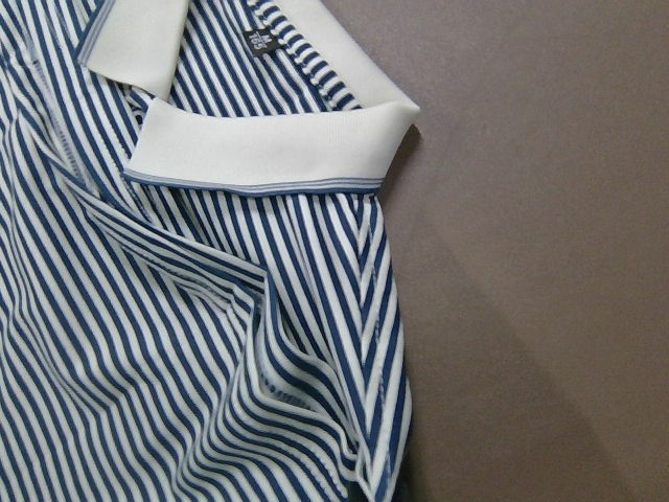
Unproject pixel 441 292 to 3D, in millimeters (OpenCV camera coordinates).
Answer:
(45, 18, 204)

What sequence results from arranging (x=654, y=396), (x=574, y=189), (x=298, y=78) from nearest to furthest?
(x=654, y=396) → (x=574, y=189) → (x=298, y=78)

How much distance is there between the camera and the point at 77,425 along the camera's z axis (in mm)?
215

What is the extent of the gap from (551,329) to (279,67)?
169mm

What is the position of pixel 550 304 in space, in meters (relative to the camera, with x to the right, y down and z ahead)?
(0.087, 0.023, 0.197)

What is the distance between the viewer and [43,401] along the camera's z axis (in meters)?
0.219

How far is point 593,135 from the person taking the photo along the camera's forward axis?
8.23 inches

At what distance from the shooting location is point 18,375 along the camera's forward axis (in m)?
0.223

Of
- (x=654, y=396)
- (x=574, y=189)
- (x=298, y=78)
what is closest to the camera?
(x=654, y=396)

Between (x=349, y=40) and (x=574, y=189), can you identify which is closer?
(x=574, y=189)

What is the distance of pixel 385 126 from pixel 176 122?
101mm

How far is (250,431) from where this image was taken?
0.645ft

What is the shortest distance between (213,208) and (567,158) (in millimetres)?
157

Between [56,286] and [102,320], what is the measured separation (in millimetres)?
28

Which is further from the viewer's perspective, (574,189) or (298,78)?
(298,78)

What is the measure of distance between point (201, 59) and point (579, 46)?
179 mm

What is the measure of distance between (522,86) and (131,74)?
7.38 inches

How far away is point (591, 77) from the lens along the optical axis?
21.4 centimetres

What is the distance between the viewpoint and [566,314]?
195 millimetres

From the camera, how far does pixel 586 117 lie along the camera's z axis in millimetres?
211

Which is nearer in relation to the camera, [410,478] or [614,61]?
[410,478]

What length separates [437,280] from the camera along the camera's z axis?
0.674 ft

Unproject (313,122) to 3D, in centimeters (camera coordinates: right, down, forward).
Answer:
(-1.0, -5.6, 21.5)
